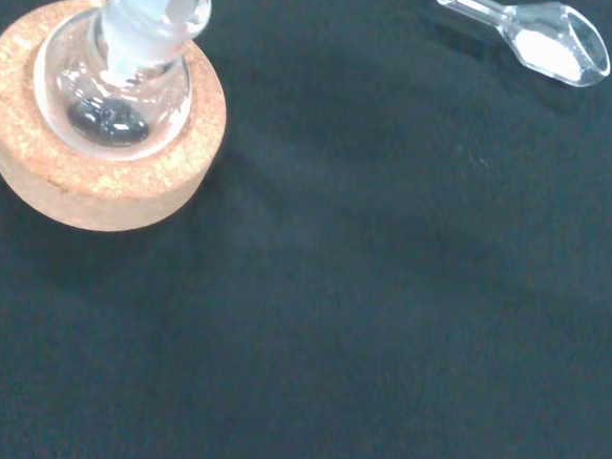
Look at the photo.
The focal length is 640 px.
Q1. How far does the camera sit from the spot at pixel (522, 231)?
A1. About 30.3 centimetres

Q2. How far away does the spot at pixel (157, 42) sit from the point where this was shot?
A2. About 18.6 centimetres

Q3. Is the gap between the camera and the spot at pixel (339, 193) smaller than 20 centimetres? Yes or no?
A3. No

